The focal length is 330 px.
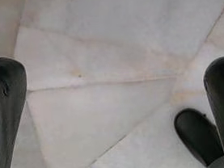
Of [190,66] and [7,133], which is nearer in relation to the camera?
[7,133]

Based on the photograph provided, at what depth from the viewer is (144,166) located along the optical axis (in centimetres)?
68.8

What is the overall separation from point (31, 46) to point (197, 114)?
376mm

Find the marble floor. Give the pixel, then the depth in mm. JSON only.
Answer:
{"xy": [115, 14], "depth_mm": 683}

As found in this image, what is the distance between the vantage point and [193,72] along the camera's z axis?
2.179 feet

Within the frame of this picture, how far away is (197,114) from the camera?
0.658 m

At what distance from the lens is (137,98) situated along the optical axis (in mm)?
683

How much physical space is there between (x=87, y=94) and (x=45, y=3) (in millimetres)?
221

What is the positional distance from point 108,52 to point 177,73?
14.8cm

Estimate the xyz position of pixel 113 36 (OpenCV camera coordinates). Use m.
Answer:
(0.004, -0.099, 0.685)

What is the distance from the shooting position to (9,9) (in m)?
0.722

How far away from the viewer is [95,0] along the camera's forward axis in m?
0.688

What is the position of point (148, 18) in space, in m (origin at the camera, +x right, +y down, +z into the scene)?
(0.075, -0.135, 0.673)

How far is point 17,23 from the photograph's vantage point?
721 millimetres

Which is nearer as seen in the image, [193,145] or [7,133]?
[7,133]

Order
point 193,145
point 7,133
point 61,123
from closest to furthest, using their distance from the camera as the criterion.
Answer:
point 7,133
point 193,145
point 61,123

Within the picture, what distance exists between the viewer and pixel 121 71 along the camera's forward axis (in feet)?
2.250

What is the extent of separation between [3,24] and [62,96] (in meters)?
0.214
